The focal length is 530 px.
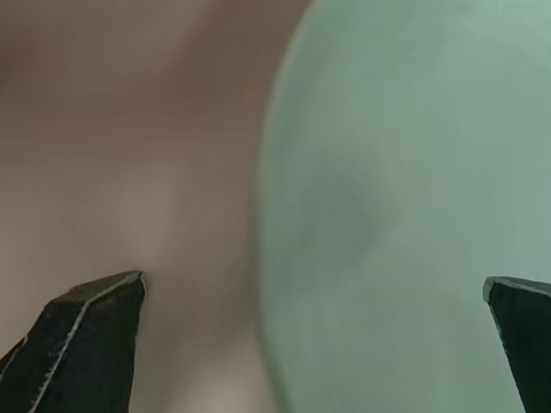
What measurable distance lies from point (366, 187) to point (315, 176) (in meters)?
0.014

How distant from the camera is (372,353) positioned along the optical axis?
117mm

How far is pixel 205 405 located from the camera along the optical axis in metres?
0.105

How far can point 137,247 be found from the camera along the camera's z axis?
10.5 centimetres

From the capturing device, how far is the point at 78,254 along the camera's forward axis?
100 millimetres

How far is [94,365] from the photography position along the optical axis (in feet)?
0.246

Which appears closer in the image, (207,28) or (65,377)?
(65,377)

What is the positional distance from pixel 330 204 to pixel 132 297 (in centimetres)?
4.9

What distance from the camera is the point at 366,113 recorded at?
12.8cm

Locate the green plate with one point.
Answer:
[487,208]

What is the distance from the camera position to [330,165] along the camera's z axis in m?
0.121

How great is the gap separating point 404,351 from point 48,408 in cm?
8.1

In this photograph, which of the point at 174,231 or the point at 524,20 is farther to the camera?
the point at 524,20

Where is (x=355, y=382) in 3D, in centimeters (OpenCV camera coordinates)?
(1.7, 3.8, 11.3)

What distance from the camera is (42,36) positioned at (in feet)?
0.351

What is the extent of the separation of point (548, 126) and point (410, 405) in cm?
10.9

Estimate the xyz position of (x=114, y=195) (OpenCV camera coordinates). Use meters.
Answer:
(-0.032, -0.002, 0.105)

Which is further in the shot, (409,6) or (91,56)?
(409,6)
